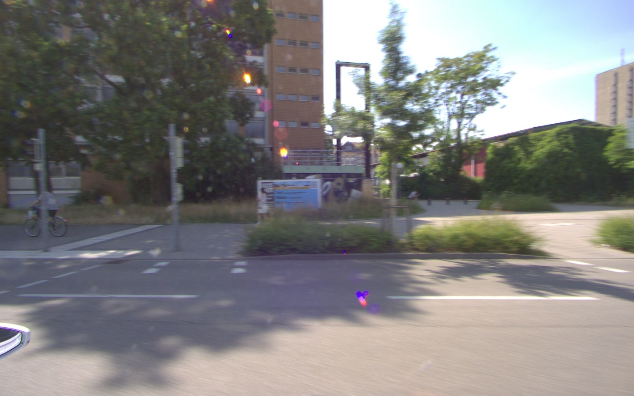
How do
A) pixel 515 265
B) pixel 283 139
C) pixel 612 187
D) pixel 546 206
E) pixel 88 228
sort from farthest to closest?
pixel 283 139
pixel 612 187
pixel 546 206
pixel 88 228
pixel 515 265

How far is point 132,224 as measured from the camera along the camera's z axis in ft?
49.8

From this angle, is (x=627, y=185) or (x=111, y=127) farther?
(x=627, y=185)

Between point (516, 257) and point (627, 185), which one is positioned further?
point (627, 185)

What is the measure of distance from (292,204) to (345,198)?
2983 mm

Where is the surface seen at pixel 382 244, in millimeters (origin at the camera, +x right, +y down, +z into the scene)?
(1693, 995, 8381)

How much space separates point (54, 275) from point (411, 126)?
331 inches

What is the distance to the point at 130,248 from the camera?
9.72m

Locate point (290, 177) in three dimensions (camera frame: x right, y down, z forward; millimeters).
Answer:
(-1575, -1500, 18614)

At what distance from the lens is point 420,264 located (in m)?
7.41

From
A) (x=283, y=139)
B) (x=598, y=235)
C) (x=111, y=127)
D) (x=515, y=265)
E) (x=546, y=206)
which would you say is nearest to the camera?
(x=515, y=265)

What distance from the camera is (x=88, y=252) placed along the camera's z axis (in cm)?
921

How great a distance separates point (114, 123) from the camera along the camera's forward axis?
15915 millimetres

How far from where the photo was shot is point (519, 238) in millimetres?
7963

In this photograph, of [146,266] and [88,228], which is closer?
[146,266]

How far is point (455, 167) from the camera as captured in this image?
4005 cm

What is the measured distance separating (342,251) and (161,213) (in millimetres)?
14123

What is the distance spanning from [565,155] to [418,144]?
77.9 ft

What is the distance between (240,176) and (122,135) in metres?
9.76

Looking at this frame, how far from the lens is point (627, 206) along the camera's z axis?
2122cm

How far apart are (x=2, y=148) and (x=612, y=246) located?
27278 millimetres

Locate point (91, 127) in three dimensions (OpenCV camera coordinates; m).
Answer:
(-10.64, -3.48, 15.25)

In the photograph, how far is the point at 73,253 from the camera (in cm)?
911
